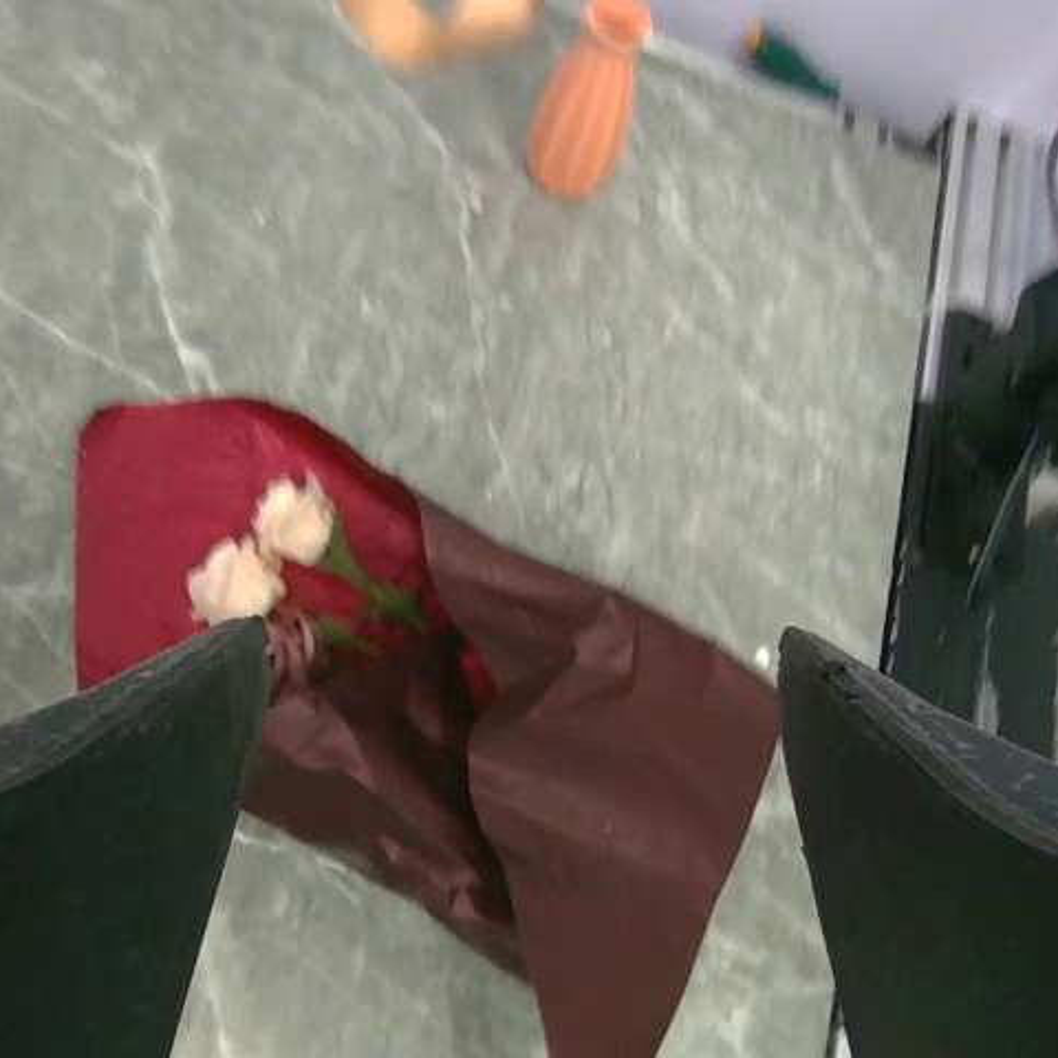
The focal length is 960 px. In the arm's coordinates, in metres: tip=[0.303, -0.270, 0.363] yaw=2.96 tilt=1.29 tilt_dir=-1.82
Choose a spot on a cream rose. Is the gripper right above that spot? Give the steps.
Cream rose: at (234, 585)
Going straight down, the gripper lands at: (405, 822)
Gap right in the image ≈ -0.088 m
Gap up in the image ≈ 0.112 m
Image right, in the arm's axes = (cos(yaw), sin(yaw)) = (cos(2.96), sin(2.96)) = (-0.984, 0.181)
Image up, in the arm's axes = (-sin(yaw), cos(yaw)) = (-0.181, -0.984)
Move = gap right · image right + gap up · image up = -0.088 · (-0.984, 0.181) + 0.112 · (-0.181, -0.984) = (0.066, -0.126) m
Goal = tip + move = (0.303, -0.270) + (0.066, -0.126) = (0.369, -0.396) m
Distance to move = √(0.066² + (-0.126)²) = 0.142 m
Lined up (within 0.02 m)? 0.142 ≥ 0.02, so no
